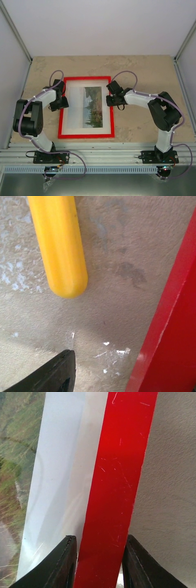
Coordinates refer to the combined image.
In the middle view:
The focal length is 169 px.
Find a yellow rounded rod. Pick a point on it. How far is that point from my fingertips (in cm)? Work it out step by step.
Where the fingertips would meet: pixel (125, 359), depth: about 9.5 cm
Yellow rounded rod: pixel (60, 243), depth: about 6.9 cm
Forward = object depth - fingertip depth = 6.9 - 9.5 = -2.6 cm
Right of the fingertips: about -2.7 cm
Down from the fingertips: about -5.7 cm
Total distance = sqrt(forward^2 + right^2 + down^2) = sqrt((-2.6)^2 + (-2.7)^2 + (-5.7)^2) = 6.8 cm
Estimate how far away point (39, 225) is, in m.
0.067
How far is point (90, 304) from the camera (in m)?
0.093
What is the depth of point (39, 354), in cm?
10.3
